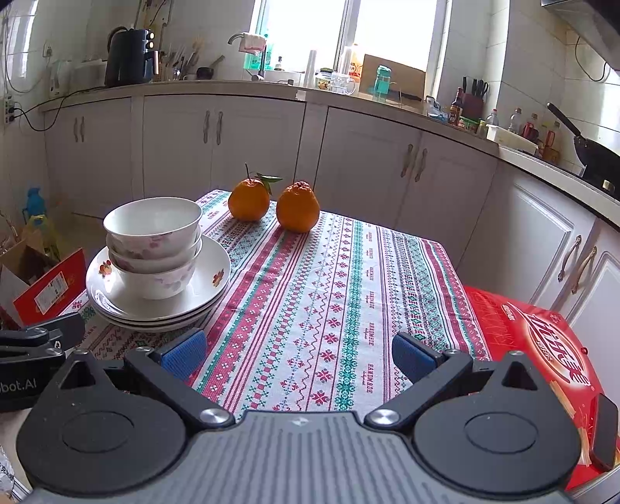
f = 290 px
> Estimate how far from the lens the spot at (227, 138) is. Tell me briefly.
1.106m or so.
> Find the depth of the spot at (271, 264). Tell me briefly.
Roughly 0.444m from the viewpoint.
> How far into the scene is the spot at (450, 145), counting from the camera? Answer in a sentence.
The camera is 0.987m from the spot at (450, 145).
